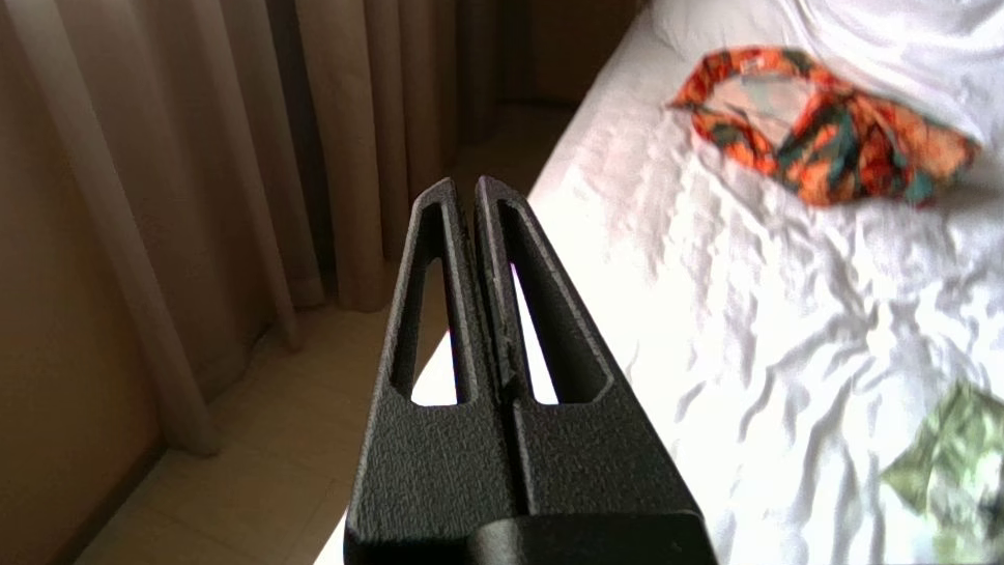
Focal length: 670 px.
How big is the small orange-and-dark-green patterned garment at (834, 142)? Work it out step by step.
Real span ≈ 44.4 cm
Edge pixels: (694, 71), (936, 194)
Span in pixels = √((936 − 694)² + (194 − 71)²) = 271 px
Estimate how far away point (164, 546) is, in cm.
124.7
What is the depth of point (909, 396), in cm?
73.2
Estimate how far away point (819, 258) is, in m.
0.916
